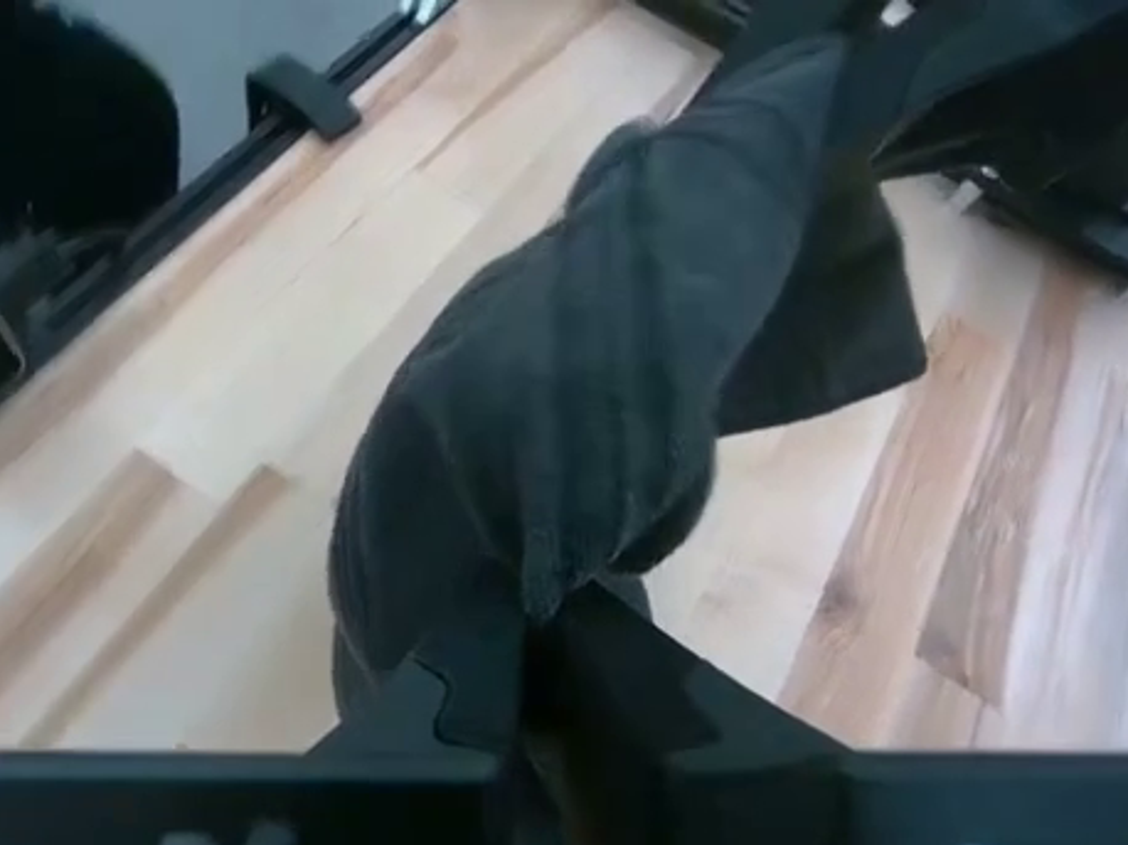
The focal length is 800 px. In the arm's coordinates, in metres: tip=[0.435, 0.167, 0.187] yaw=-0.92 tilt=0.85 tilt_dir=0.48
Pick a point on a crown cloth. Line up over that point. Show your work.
Crown cloth: pixel (619, 422)
Spot straight below the gripper: (528, 583)
Error right in the image ≈ 0.005 m
Error up in the image ≈ 0.014 m
Image right, in the arm's axes = (cos(yaw), sin(yaw)) = (cos(-0.92), sin(-0.92)) = (0.606, -0.796)
Image up, in the arm's axes = (-sin(yaw), cos(yaw)) = (0.796, 0.606)
Move = error right × image right + error up × image up = 0.005 × (0.606, -0.796) + 0.014 × (0.796, 0.606) = (0.014, 0.005) m
Target = tip + move = (0.435, 0.167) + (0.014, 0.005) = (0.449, 0.172) m
Distance to move = √(0.014² + 0.005²) = 0.015 m
Lined up to begin with (within 0.02 m)? 0.015 < 0.02, so yes
